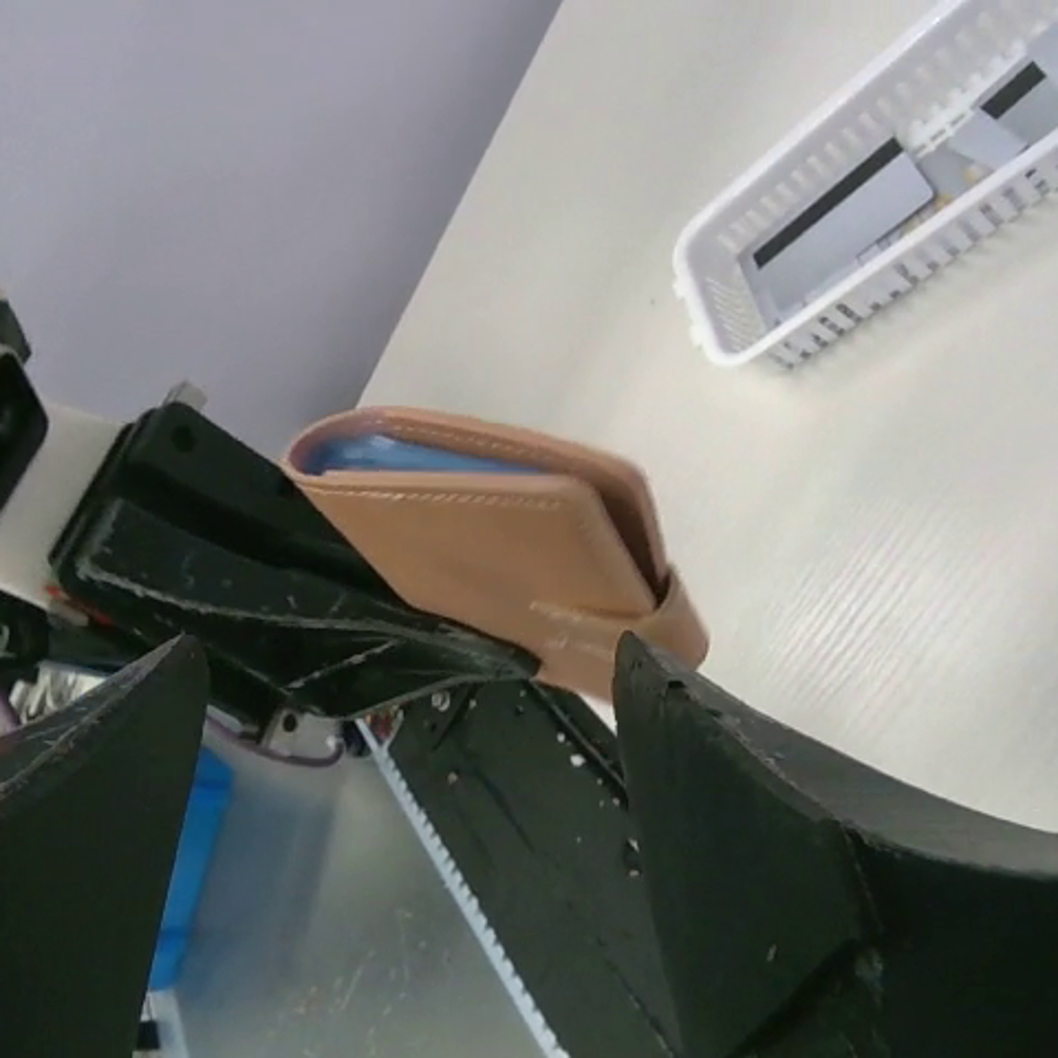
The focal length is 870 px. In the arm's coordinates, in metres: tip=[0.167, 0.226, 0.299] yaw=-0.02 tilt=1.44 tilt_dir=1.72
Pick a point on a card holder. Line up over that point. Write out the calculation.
Card holder: at (547, 560)
Going straight down, the gripper lands at: (1028, 826)
Error right in the image ≈ 0.008 m, ignoring height (the point only appears left of the landing spot because of the viewpoint)
Error up in the image ≈ 0.023 m
Image right, in the arm's axes = (cos(yaw), sin(yaw)) = (cos(-0.02), sin(-0.02)) = (1.000, -0.020)
Image up, in the arm's axes = (-sin(yaw), cos(yaw)) = (0.020, 1.000)
Move = error right × image right + error up × image up = 0.008 × (1.000, -0.020) + 0.023 × (0.020, 1.000) = (0.008, 0.023) m
New position = tip + move = (0.167, 0.226) + (0.008, 0.023) = (0.175, 0.249) m
Distance to move = √(0.008² + 0.023²) = 0.024 m
Lined up to begin with (within 0.02 m)? 0.024 ≥ 0.02, so no
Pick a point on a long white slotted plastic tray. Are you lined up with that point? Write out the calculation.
Long white slotted plastic tray: at (924, 87)
Going straight down, the gripper lands at: (1028, 826)
Error right in the image ≈ 0.059 m, ignoring height (the point only appears left of the landing spot because of the viewpoint)
Error up in the image ≈ 0.330 m
Image right, in the arm's axes = (cos(yaw), sin(yaw)) = (cos(-0.02), sin(-0.02)) = (1.000, -0.020)
Image up, in the arm's axes = (-sin(yaw), cos(yaw)) = (0.020, 1.000)
Move = error right × image right + error up × image up = 0.059 × (1.000, -0.020) + 0.330 × (0.020, 1.000) = (0.066, 0.329) m
New position = tip + move = (0.167, 0.226) + (0.066, 0.329) = (0.233, 0.555) m
Distance to move = √(0.066² + 0.329²) = 0.336 m
Lined up (within 0.02 m)? 0.336 ≥ 0.02, so no
